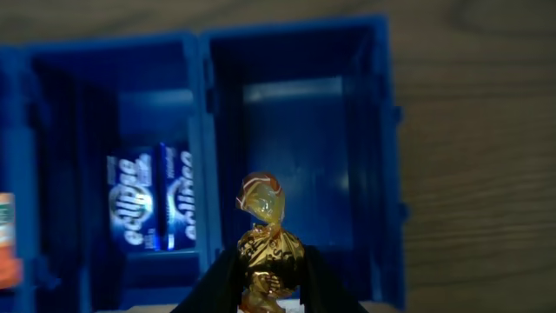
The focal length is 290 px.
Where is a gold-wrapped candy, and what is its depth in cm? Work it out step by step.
Position in the image: (269, 247)
Edges: (238, 243), (300, 241)
Apparent size = sqrt((300 - 238)**2 + (243 - 241)**2) = 62 px
True size ~ 1.9 cm
Distance from the camera = focal length * true size / apparent size = 290 * 1.9 / 62 = 8.9 cm
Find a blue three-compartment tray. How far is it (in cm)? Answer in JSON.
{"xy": [267, 92], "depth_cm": 22.6}
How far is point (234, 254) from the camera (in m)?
0.085
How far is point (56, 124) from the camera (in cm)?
16.9
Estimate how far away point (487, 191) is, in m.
0.225
